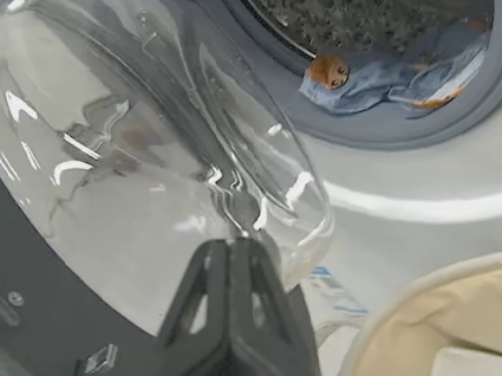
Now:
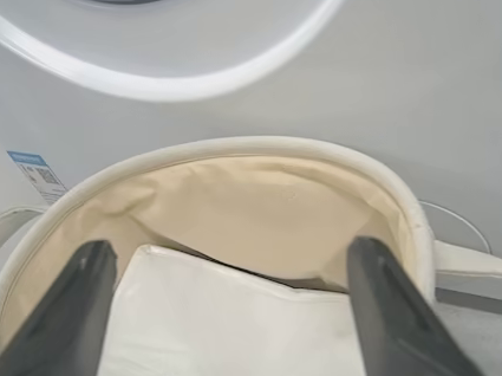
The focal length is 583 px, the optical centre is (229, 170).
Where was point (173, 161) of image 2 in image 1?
[466, 274]
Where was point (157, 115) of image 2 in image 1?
[442, 232]
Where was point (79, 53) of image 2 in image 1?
[363, 186]
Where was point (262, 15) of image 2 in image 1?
out of view
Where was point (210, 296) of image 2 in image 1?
out of view
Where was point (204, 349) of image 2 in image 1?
out of view
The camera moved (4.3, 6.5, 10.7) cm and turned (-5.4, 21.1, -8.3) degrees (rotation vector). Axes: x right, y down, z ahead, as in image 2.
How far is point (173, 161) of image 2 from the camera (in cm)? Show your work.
In image 1: (466, 274)
Lens distortion: small
Corrected for the turn = (466, 274) rotated by (5.4, -21.1, 8.3) degrees = (227, 228)
Disparity in y = 228 - 161 = 67 px
Pixels from centre = 228 - 170 = 58 px
Depth = (focal length * move down - pixels from centre * move ahead) / disparity = (583 * 6.5 - 58 * 10.7) / 67 = (3789.5 - 620.6) / 67 = 3168.9 / 67 = 47.3 cm
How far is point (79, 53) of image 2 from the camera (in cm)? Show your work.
In image 1: (363, 186)
Lens distortion: small
Corrected for the turn = (363, 186) rotated by (5.4, -21.1, 8.3) degrees = (146, 134)
Disparity in y = 134 - 53 = 81 px
Pixels from centre = 134 - 170 = -36 px
Depth = (focal length * move down - pixels from centre * move ahead) / disparity = (583 * 6.5 - (-36) * 10.7) / 81 = (3789.5 - (-385.2)) / 81 = 4174.7 / 81 = 51.5 cm
